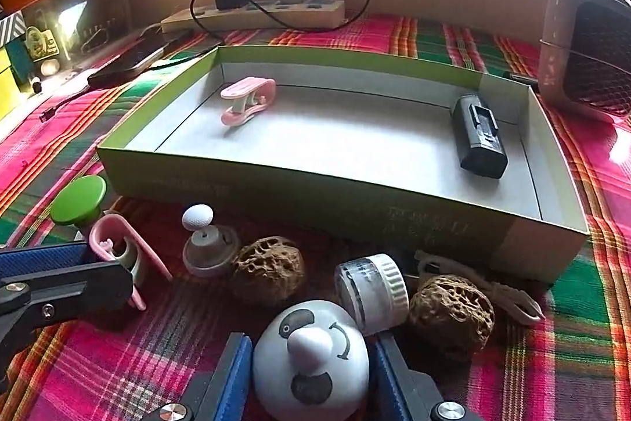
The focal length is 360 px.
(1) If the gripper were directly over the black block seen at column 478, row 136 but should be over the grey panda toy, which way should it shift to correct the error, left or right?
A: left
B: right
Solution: A: left
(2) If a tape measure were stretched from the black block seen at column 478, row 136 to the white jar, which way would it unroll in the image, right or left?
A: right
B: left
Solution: B: left
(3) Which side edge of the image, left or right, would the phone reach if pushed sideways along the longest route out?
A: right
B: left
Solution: A: right
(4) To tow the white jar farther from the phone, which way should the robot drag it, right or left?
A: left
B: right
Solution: B: right
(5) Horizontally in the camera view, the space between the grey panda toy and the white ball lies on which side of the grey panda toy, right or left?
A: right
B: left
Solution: B: left
